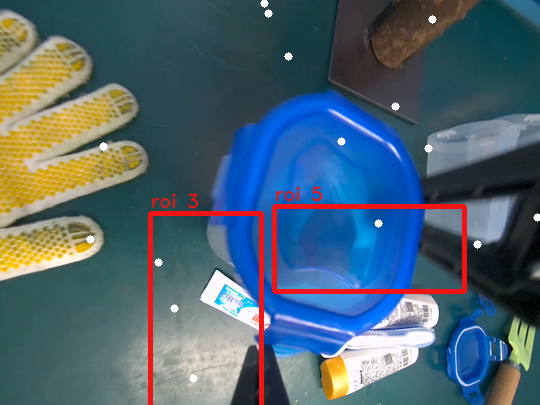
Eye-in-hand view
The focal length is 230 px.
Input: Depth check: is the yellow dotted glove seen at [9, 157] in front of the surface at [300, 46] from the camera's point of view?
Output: yes
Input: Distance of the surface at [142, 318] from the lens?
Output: 17.8 cm
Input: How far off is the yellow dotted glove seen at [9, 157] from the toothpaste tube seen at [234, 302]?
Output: 19.7 cm
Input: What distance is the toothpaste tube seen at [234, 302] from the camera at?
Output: 20.3 cm
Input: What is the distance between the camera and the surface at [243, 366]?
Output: 7.6 cm
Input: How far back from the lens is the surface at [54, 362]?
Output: 15.4 cm
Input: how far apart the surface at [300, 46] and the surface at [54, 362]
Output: 34.7 cm
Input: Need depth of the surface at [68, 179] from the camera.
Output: 16.6 cm
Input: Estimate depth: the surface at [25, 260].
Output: 15.0 cm
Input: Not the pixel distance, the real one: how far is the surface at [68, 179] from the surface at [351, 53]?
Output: 30.7 cm
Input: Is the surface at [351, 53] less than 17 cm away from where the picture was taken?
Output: no
